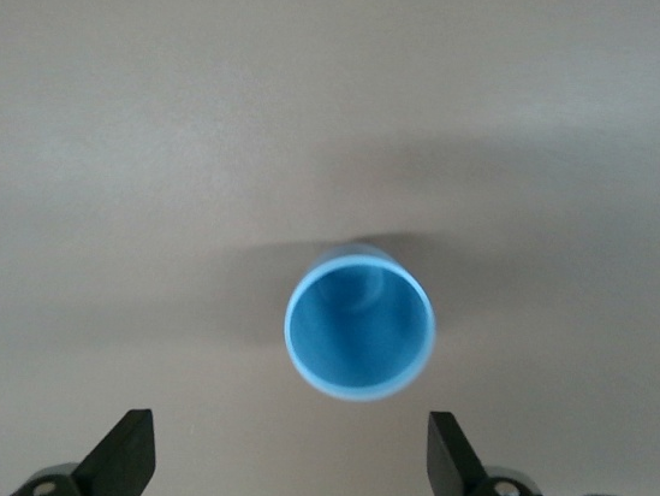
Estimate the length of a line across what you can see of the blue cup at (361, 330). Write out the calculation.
Real span ≈ 8.0 cm
Edges: (305, 274), (412, 381)
Span in pixels = √((412 − 305)² + (381 − 274)²) = 151 px
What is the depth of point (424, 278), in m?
0.34
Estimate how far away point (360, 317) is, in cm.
33.6
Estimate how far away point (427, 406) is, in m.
0.36
